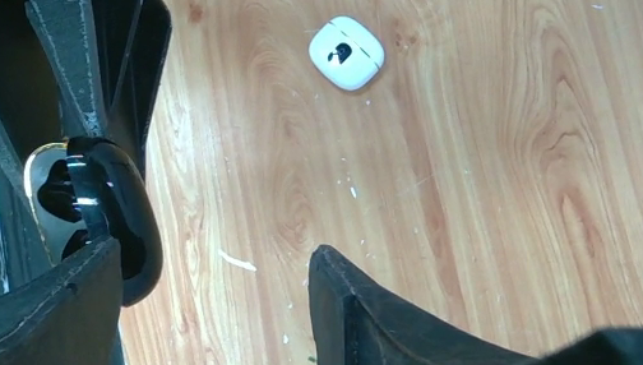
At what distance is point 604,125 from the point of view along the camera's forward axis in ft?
1.392

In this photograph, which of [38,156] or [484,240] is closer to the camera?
[38,156]

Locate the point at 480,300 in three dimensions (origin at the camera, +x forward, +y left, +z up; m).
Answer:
(0.421, -0.114, -0.086)

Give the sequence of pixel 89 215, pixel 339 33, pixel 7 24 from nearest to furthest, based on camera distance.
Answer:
pixel 89 215 → pixel 7 24 → pixel 339 33

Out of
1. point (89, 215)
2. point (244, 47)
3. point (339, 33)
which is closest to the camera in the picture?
point (89, 215)

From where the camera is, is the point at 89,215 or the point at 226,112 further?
the point at 226,112

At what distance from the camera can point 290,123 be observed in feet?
1.442

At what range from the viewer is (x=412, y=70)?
436 mm

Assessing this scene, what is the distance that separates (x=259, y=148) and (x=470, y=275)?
18.5 centimetres

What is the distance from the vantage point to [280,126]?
1.443 feet

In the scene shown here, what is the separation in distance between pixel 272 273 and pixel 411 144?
5.75 inches

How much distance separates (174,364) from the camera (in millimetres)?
432

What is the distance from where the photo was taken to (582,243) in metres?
0.419

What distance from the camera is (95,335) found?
0.112 meters

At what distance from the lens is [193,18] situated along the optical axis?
0.452m

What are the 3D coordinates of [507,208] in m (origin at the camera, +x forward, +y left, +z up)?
(0.424, -0.133, -0.019)

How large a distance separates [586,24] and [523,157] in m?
0.106

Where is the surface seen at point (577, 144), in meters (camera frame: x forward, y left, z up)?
(0.424, -0.181, 0.027)

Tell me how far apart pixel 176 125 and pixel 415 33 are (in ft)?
0.665

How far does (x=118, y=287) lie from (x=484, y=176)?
0.340m

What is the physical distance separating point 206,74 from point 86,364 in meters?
0.368

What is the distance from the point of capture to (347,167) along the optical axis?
43.4 centimetres

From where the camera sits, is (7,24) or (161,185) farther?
(161,185)
